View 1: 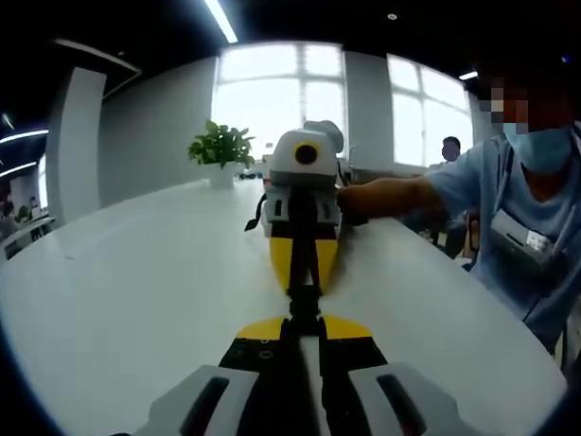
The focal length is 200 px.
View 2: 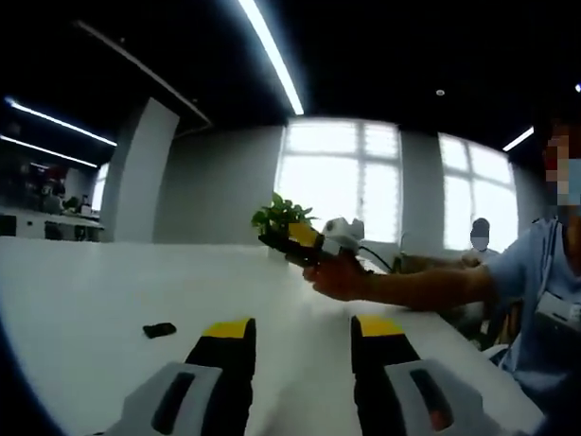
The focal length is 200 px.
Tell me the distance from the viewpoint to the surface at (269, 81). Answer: 2313 millimeters
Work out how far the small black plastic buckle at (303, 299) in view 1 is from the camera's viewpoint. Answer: 144 millimeters
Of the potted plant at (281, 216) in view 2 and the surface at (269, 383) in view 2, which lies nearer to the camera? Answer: the surface at (269, 383) in view 2
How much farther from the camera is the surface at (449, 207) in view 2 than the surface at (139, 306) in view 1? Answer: 1969 millimeters
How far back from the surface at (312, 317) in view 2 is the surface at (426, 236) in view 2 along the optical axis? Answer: 1837 millimeters
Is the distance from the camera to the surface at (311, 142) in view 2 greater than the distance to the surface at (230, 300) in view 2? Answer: yes
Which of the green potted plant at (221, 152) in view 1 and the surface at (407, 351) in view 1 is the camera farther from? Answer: the green potted plant at (221, 152) in view 1
